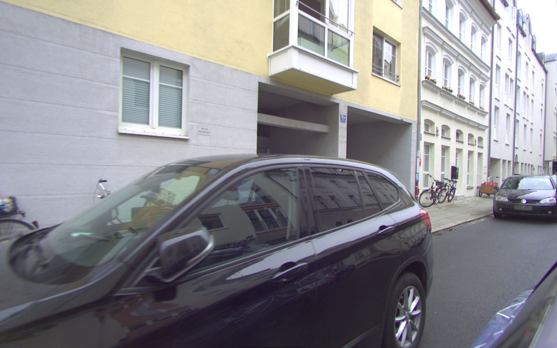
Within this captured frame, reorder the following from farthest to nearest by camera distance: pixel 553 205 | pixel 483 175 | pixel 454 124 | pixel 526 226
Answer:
pixel 483 175 → pixel 454 124 → pixel 553 205 → pixel 526 226

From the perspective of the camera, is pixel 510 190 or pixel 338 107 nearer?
pixel 338 107

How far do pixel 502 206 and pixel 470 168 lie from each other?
665 centimetres

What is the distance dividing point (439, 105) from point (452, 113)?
167 centimetres

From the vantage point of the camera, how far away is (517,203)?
9.34m

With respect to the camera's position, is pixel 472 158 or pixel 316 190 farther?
pixel 472 158

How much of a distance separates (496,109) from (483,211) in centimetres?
1201

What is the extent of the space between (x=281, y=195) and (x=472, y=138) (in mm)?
17251

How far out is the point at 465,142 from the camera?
15.0 meters

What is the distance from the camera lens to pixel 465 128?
15015 mm

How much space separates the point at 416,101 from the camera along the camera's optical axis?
1101 cm

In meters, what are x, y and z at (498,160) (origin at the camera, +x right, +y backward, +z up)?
(16.00, -20.60, 0.70)

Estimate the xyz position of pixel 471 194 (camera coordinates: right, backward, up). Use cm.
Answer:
(1083, -1585, -124)

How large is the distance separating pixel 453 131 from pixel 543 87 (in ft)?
88.3

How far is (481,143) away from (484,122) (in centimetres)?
135

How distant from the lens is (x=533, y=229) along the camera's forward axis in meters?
7.64

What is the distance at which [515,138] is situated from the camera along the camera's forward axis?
22.7 metres

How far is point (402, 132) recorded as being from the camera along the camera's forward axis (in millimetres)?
11267

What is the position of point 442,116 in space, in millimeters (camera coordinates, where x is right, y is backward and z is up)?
(7549, -12951, 2365)

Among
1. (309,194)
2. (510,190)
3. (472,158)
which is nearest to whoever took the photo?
(309,194)

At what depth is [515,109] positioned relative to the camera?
2246 centimetres

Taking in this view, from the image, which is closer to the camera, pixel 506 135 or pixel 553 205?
pixel 553 205

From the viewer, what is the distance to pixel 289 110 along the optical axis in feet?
31.9
